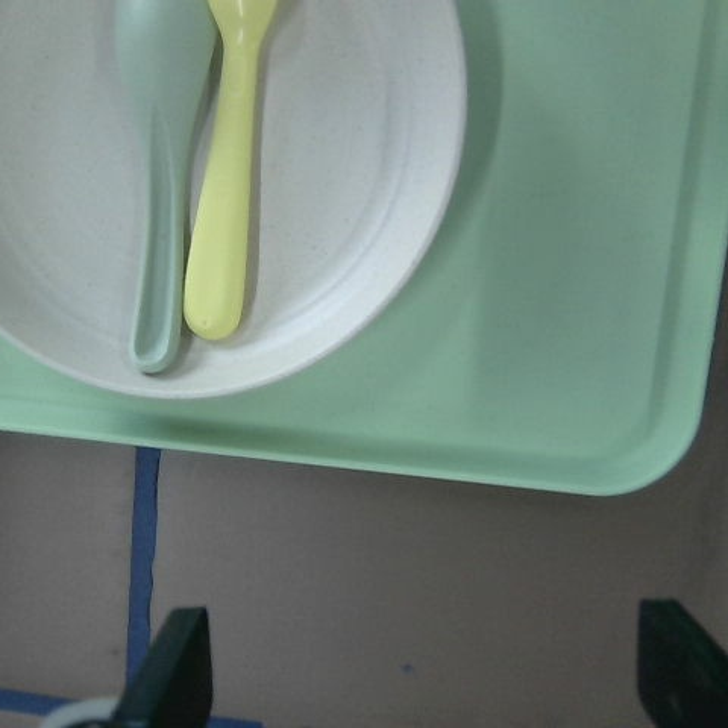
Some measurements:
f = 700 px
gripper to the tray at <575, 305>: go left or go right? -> right
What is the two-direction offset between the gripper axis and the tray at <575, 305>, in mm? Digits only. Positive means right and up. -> 59, 70
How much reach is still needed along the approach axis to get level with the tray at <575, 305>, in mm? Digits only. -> 91
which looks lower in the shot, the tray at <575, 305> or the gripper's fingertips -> the gripper's fingertips
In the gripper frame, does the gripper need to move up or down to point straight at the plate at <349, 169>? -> up
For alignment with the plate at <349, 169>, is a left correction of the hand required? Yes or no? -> yes
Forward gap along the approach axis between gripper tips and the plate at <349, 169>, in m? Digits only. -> 0.093
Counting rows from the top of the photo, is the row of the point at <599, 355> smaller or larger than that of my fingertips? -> smaller
